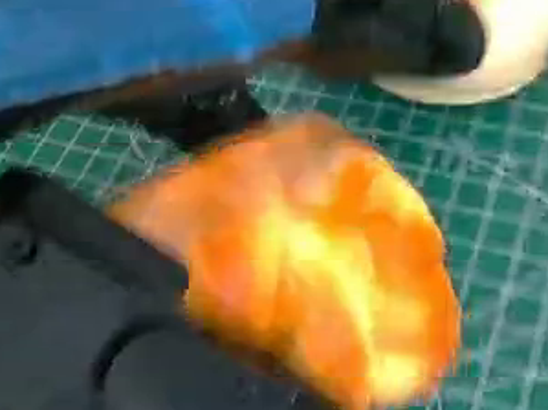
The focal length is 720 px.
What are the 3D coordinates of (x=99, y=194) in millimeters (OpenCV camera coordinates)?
(-50, -3, 210)

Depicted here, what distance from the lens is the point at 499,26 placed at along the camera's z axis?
184mm

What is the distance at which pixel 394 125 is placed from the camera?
0.669 feet

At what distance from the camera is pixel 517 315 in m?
0.17

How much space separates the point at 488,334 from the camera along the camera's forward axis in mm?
165

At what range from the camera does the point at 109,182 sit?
0.21 metres

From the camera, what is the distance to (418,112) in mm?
205

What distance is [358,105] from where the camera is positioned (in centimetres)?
21.1

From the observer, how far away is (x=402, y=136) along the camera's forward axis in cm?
20.1

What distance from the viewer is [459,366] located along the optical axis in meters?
0.16
